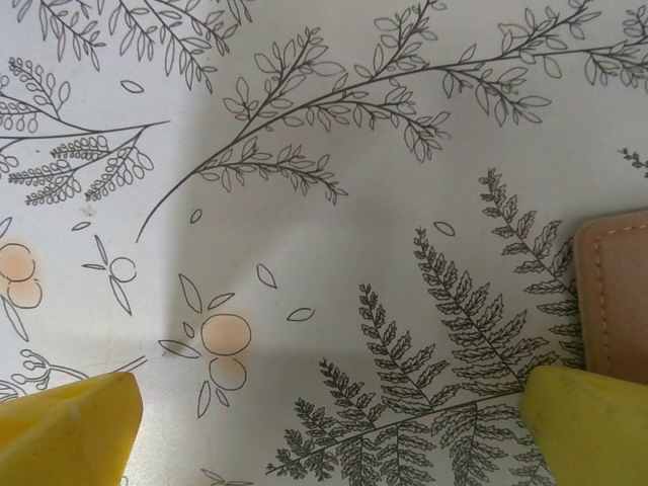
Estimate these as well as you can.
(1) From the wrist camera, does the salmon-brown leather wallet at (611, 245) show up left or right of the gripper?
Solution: Right
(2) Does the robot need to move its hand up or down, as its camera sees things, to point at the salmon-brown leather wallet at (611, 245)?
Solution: Up
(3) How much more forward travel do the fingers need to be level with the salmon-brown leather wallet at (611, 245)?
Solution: 5mm
